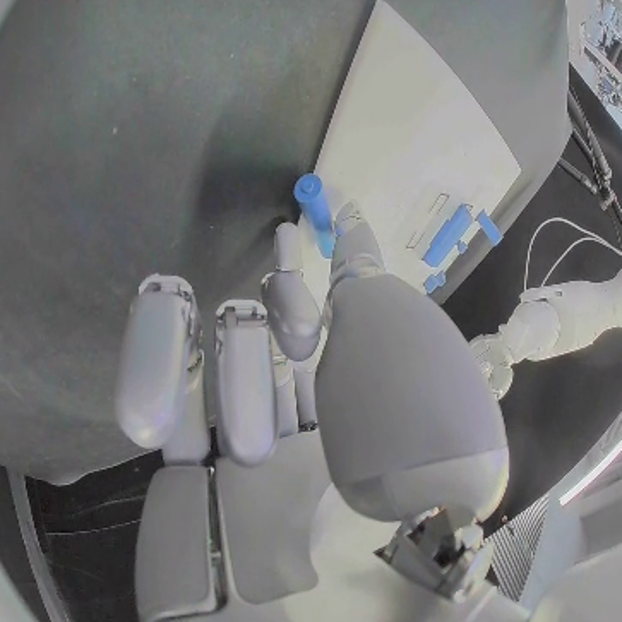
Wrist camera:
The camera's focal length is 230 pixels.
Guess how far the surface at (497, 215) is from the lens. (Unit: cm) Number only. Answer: 37.3
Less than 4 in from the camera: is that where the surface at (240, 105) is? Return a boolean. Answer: true
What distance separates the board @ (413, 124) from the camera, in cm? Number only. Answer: 11.0
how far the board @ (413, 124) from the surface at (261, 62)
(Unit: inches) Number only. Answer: 3.7
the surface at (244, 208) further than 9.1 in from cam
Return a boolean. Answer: false
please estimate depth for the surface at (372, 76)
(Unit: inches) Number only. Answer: 3.1
